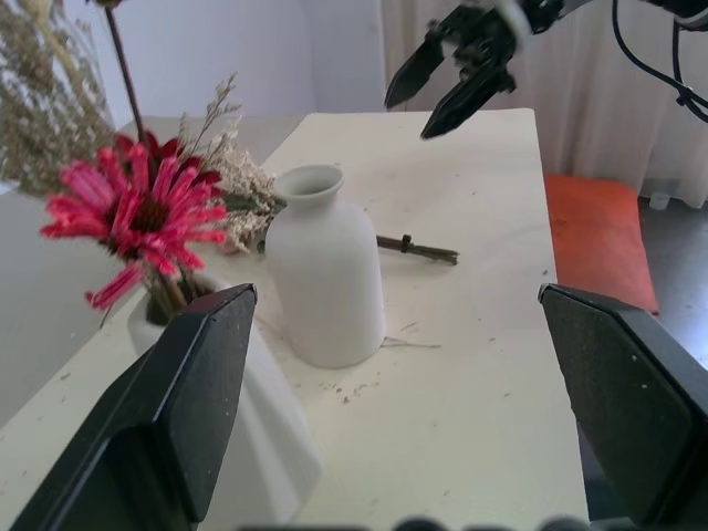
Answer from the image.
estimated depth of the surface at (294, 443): 224mm
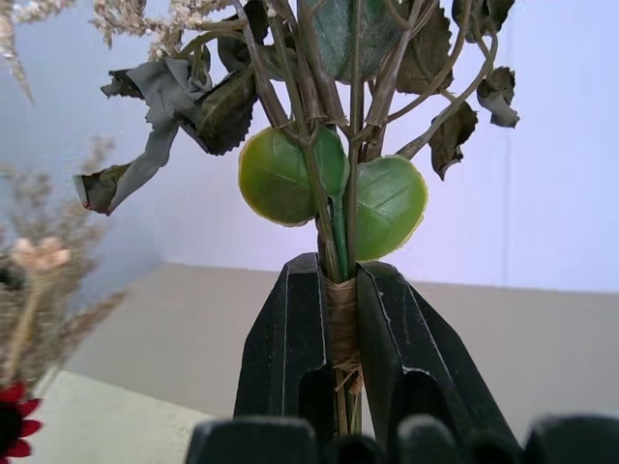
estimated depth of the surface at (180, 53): 124mm
